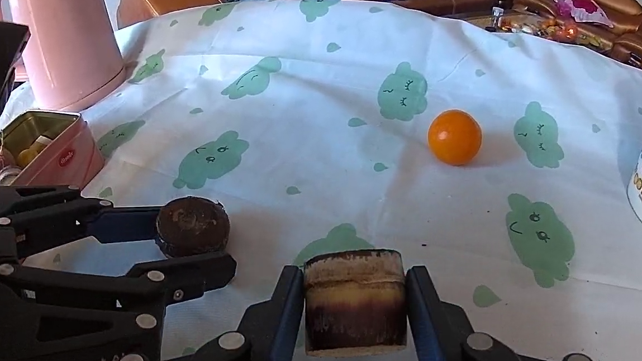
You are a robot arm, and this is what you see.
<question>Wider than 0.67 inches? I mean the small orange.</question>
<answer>Yep</answer>
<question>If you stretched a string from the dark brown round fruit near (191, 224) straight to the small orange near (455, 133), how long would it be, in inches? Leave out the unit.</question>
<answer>6.5</answer>
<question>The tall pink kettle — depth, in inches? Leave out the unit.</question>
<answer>11.1</answer>
